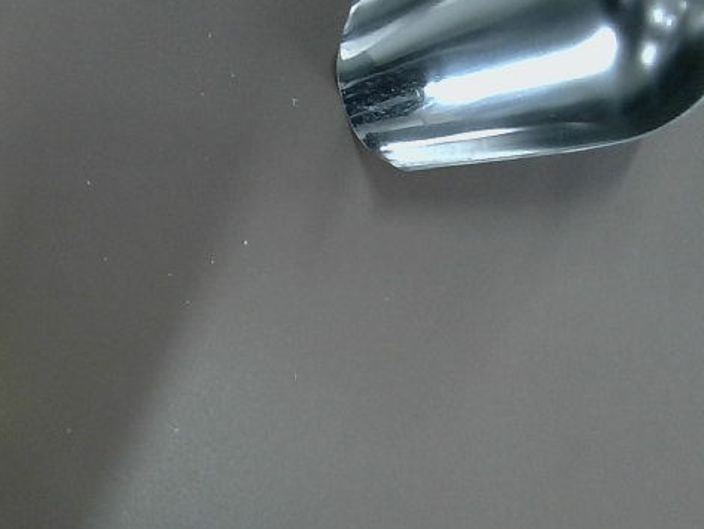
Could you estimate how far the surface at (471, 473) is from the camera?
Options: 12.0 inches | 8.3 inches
12.0 inches
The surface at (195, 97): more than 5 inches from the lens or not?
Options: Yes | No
Yes
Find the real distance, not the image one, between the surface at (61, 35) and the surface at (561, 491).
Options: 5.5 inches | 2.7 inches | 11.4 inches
11.4 inches
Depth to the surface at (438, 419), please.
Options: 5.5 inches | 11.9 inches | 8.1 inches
11.9 inches
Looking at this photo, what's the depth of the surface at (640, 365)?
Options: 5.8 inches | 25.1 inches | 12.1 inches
12.1 inches
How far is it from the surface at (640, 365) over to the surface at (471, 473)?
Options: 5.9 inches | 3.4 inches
3.4 inches
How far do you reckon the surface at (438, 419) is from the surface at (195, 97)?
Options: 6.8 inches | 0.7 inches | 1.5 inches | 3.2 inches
6.8 inches
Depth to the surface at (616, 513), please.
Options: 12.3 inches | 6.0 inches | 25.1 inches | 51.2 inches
12.3 inches
